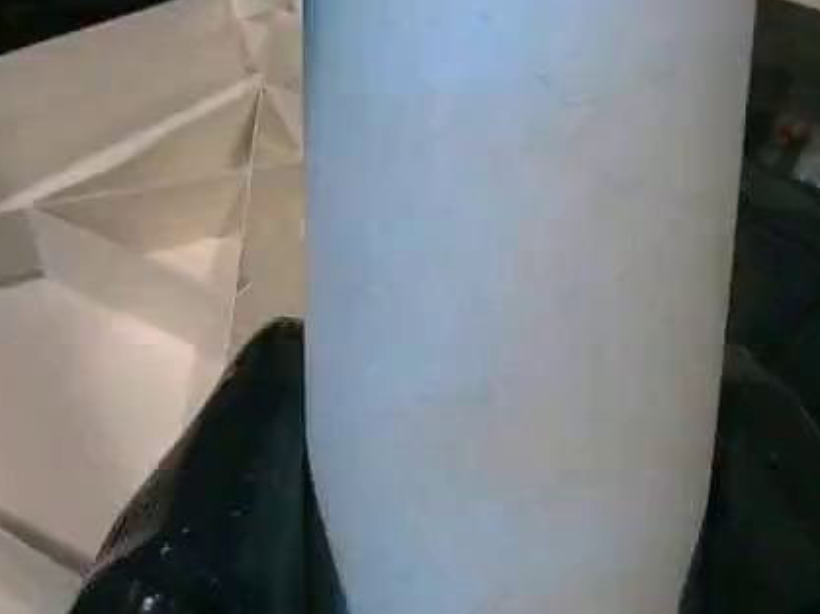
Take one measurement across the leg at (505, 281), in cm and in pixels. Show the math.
Actual size ≈ 4.0 cm
Endpoints: (308, 281), (728, 281)
Apparent size = 728 − 308 = 420 px
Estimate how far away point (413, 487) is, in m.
0.070
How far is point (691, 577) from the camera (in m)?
0.079
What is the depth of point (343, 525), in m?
0.074
